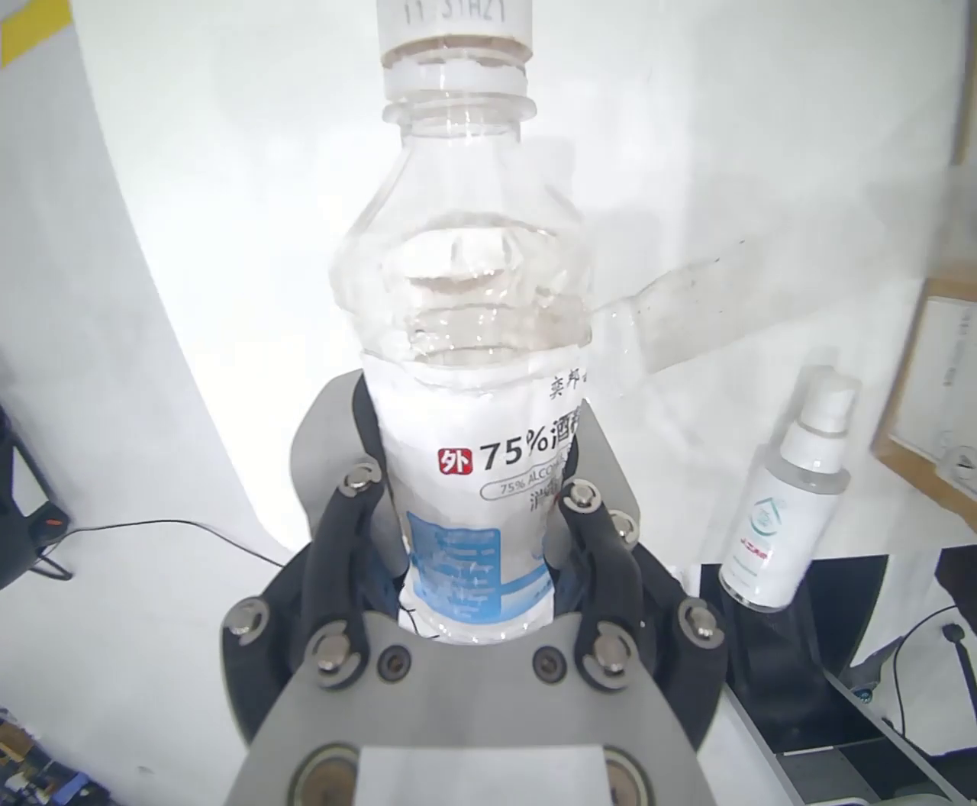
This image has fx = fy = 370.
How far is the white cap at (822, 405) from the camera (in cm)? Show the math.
Physical size ≈ 5.0 cm
Opposite edges: (807, 469), (832, 369)
Size in the image = √((832 − 807)² + (469 − 369)²) = 103 px
Distance = focal length × physical size / size in the image = 370 × 5.0 / 103 = 18.0 cm
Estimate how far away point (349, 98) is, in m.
0.153
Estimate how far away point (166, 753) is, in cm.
203.4
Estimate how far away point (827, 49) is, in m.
0.125
